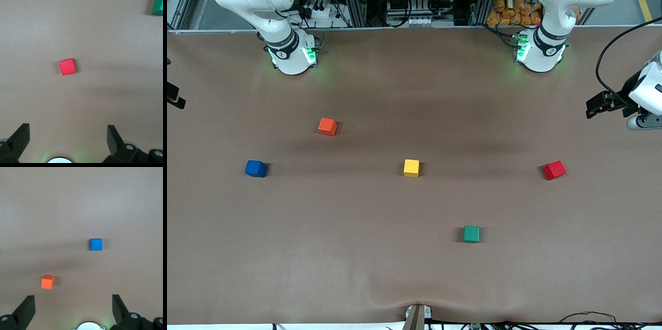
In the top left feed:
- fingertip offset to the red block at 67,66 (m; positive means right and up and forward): [-0.022, +0.093, +0.318]
